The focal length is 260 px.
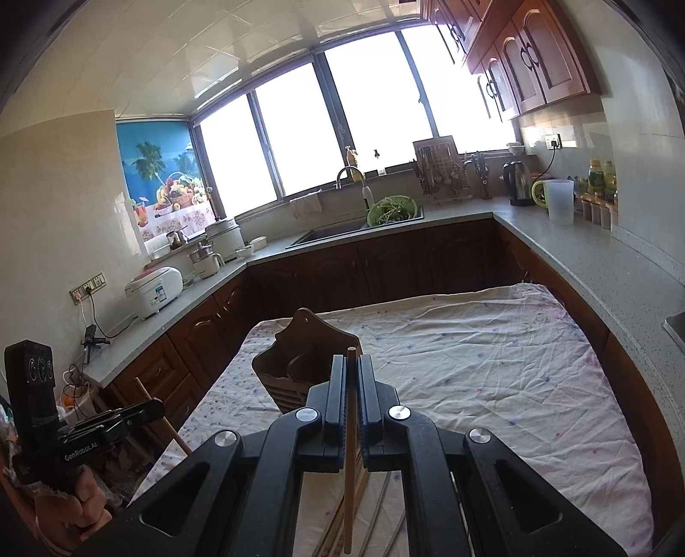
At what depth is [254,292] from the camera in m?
1.602

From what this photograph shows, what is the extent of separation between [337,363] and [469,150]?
1.968 m

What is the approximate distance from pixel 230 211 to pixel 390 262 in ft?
5.724

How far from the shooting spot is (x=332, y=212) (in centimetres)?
183.4

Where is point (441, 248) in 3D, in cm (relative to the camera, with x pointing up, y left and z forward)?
(22.7, -46.1, 123.7)

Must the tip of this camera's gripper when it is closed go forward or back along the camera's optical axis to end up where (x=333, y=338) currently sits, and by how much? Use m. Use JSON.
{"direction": "forward", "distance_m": 0.217}

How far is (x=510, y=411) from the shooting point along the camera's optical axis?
11.59 inches

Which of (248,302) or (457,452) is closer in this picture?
(457,452)

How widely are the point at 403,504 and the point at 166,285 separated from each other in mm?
1451

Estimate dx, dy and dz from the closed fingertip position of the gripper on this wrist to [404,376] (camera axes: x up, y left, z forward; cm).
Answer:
(-10.6, -9.7, 30.5)

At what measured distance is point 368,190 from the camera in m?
1.597

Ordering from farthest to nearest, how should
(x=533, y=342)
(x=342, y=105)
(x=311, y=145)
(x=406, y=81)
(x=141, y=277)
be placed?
(x=311, y=145) > (x=342, y=105) > (x=406, y=81) > (x=141, y=277) > (x=533, y=342)

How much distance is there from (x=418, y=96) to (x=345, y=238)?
126.7 cm

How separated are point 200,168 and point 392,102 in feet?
5.890

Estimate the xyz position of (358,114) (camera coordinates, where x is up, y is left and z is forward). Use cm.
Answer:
(134.2, -8.2, 164.2)

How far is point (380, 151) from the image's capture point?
1.718m

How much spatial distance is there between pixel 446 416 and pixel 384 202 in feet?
4.579

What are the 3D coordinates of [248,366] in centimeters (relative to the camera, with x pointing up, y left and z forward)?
(-17.6, 24.1, 59.5)

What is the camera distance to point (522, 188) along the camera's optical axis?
3.339 feet

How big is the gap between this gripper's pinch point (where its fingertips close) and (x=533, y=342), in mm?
428

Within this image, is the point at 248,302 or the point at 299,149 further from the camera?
the point at 299,149

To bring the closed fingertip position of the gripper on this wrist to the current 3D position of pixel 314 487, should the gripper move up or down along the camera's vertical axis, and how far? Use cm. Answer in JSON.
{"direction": "down", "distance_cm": 22.2}

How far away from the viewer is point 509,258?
965 millimetres

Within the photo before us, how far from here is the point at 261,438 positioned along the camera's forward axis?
6.9 centimetres

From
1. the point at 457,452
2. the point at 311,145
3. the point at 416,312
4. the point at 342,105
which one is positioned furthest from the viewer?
the point at 311,145

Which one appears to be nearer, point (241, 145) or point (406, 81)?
point (406, 81)

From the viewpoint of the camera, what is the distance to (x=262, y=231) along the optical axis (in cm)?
205.5
